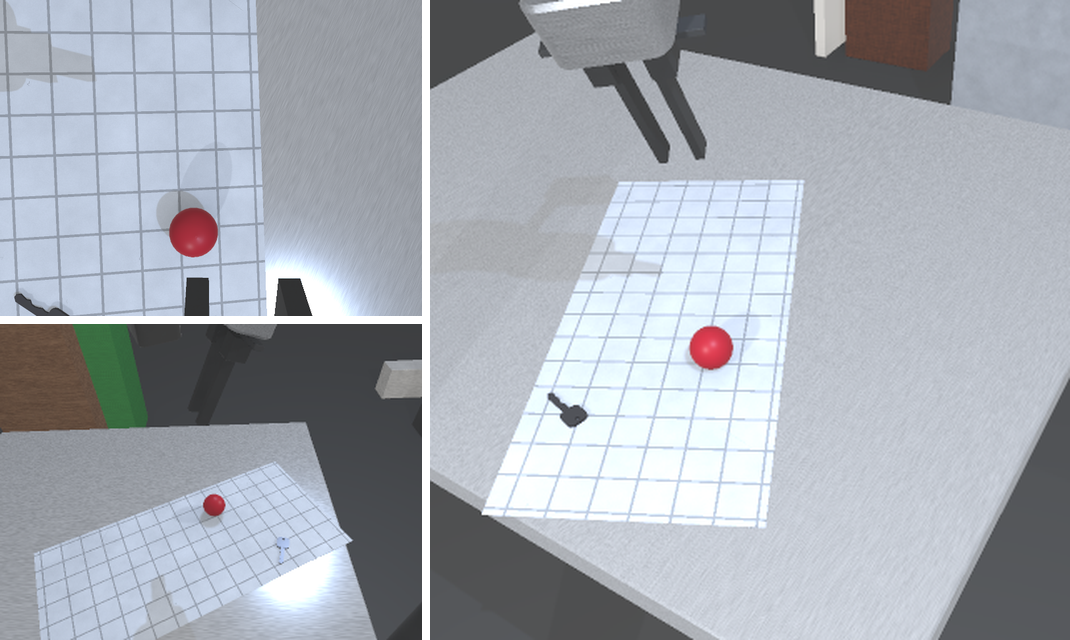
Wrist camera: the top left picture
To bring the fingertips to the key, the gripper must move 5.9 inches left, 5.8 inches down and 5.7 inches forward.
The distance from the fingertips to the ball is 6.8 inches.
